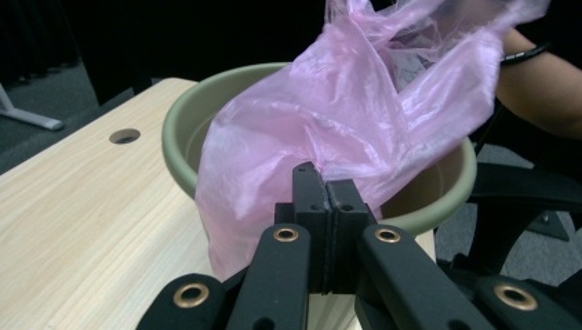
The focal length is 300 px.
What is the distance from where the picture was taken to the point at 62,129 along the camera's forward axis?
5.512 ft

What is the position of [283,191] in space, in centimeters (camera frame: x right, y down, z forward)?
(-0.3, 1.1, 12.9)

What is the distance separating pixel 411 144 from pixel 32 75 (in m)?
2.869

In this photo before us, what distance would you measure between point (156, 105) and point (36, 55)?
2.272 metres

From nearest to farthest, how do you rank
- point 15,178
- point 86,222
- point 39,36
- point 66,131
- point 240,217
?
point 240,217 < point 86,222 < point 15,178 < point 66,131 < point 39,36

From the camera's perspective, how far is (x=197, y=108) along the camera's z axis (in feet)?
0.812

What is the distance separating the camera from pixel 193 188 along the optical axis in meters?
0.153

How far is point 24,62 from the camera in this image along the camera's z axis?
2087mm

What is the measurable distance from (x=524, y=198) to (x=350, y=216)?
54.0cm

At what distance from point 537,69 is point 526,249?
1.098 meters

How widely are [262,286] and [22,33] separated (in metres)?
2.824

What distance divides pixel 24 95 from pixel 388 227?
2.618 m

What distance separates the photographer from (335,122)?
0.157 meters

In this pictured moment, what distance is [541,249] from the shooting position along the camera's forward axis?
3.940 ft

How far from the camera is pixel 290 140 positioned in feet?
0.507

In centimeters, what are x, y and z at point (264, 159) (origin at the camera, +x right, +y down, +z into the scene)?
(-1.3, -0.3, 14.3)

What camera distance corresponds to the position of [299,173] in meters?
0.116

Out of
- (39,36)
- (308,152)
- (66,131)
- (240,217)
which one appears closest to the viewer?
(240,217)

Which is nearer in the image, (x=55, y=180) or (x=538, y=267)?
(x=55, y=180)

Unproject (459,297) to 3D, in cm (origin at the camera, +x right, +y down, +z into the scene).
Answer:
(3.0, 2.4, 5.3)

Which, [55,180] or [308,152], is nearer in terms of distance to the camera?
[308,152]

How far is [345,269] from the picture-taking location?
0.084m

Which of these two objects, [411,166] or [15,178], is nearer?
[411,166]
